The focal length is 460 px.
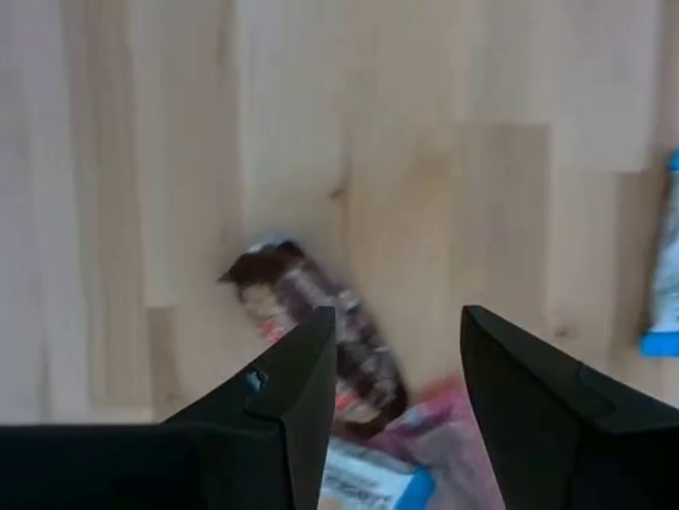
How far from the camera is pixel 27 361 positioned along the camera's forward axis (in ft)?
0.70

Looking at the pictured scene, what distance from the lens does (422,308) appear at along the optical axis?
20.5 cm

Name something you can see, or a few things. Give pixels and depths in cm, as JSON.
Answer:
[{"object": "brown bar", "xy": [361, 349], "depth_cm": 19.8}, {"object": "red wrapper", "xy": [433, 417], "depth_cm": 20.9}]

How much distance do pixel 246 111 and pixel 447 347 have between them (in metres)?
0.14

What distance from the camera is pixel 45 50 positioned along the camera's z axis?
195 mm

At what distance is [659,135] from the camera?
19.2cm

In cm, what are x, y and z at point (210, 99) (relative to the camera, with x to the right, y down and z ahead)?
(-5.4, -6.5, 19.6)

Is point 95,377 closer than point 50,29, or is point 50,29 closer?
point 50,29

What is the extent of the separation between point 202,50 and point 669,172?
20.8 centimetres

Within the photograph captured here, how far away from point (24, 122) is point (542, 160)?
0.22 m

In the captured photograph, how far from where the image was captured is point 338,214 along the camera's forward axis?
7.91 inches

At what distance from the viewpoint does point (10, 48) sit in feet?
0.64

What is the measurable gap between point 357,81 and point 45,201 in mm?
143

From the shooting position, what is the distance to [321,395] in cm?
8.2

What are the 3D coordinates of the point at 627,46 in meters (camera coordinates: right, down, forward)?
(0.123, -0.089, 0.187)

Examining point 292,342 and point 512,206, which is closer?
point 292,342

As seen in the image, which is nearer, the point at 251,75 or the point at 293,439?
the point at 293,439

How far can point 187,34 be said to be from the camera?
7.58 inches
